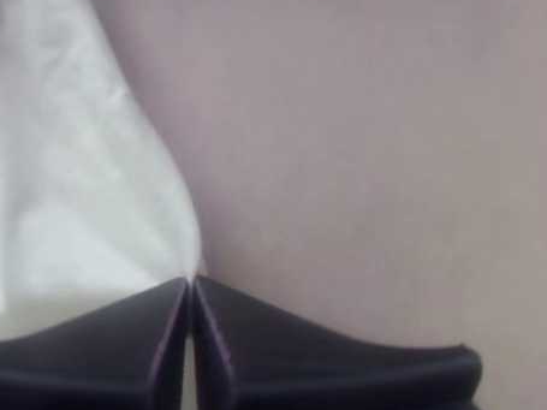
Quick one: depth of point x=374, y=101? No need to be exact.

0.12 metres.

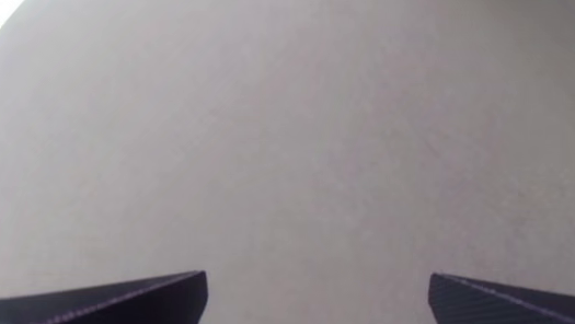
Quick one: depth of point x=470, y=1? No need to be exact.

0.32 metres.

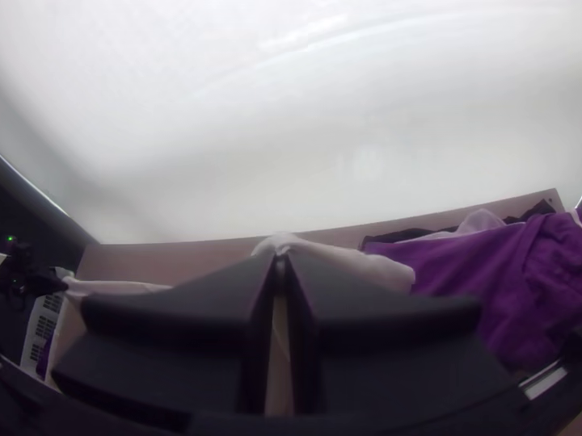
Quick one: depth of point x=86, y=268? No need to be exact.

0.69 metres.

